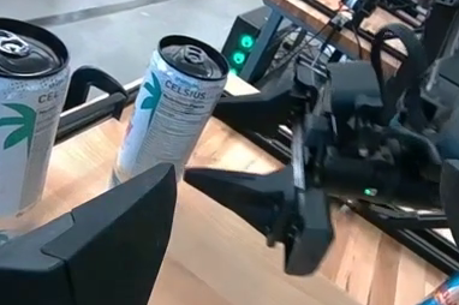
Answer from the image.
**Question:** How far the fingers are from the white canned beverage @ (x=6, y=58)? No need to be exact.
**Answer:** Approx. 175mm

